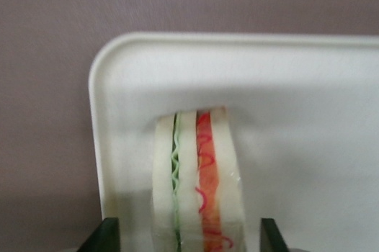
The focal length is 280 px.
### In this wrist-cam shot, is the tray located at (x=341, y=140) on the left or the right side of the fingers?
Right.

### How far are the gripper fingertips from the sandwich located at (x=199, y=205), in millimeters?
19 mm.

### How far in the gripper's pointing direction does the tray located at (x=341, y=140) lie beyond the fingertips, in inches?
1.8 in.

